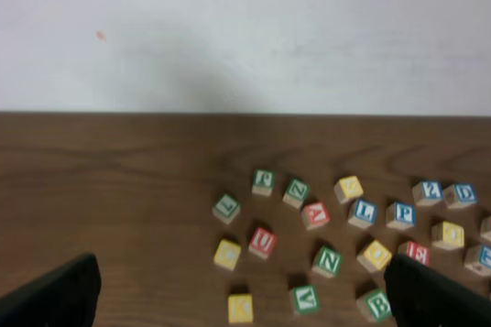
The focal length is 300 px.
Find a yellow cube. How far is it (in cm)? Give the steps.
Pixel: (241, 314)
Edge pixels: (228, 308), (252, 308)
Size in pixels = 252 − 228 = 24 px
True size ≈ 3.0 cm
Depth = focal length × true size / size in pixels = 300 × 3.0 / 24 = 37.5 cm
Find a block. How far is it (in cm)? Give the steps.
Pixel: (485, 259)
Edge pixels: (484, 245), (484, 276)
Size in pixels = 276 − 245 = 31 px
True size ≈ 4.6 cm
Depth = focal length × true size / size in pixels = 300 × 4.6 / 31 = 44.5 cm
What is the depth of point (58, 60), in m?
0.442
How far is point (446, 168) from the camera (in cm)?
51.5
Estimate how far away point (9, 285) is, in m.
0.409
